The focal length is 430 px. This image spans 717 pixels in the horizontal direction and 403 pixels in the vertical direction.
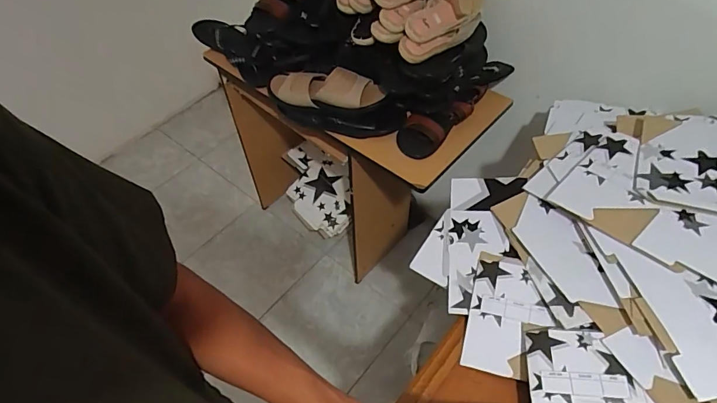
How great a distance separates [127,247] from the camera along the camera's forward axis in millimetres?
322

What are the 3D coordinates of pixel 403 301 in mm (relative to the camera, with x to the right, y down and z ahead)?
(166, 370, 1593)

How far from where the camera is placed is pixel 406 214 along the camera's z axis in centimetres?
172.9

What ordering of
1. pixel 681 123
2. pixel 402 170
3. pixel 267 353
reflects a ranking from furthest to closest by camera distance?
pixel 402 170
pixel 681 123
pixel 267 353

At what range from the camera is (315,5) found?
1.103 metres

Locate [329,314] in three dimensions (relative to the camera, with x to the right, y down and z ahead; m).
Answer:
(-0.104, 0.411, 1.574)

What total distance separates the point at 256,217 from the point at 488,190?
123.7cm

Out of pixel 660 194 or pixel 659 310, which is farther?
pixel 660 194

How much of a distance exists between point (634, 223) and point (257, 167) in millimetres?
1387

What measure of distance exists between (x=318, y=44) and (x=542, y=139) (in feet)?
2.008

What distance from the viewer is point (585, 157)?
31.27 inches

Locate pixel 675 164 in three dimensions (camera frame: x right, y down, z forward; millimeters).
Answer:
(533, -63, 732)

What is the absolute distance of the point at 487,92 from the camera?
1167 millimetres

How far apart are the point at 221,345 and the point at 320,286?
48.53 inches

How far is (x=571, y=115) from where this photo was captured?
3.219 feet

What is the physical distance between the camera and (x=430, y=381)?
0.685m

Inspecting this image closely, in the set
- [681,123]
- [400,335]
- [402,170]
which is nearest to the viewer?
[681,123]

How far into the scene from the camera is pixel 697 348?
0.579 meters

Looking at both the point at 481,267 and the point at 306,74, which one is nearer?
the point at 481,267

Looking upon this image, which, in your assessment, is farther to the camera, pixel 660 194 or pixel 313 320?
pixel 313 320

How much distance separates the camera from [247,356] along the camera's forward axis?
1.444 feet

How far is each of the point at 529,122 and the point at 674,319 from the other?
0.731m

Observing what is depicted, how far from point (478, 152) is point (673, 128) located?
60.1 centimetres
